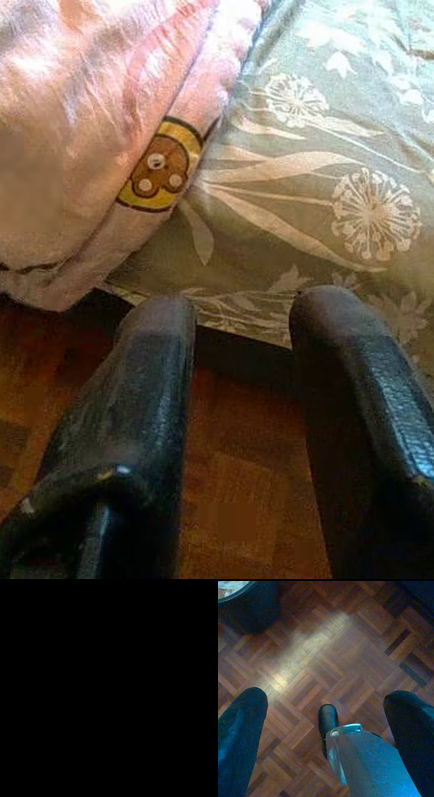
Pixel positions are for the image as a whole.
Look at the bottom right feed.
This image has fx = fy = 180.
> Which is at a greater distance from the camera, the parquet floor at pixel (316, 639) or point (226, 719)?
The parquet floor at pixel (316, 639)
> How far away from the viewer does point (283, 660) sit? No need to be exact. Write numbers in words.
Twenty-six inches
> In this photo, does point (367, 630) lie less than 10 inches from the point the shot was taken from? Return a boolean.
False
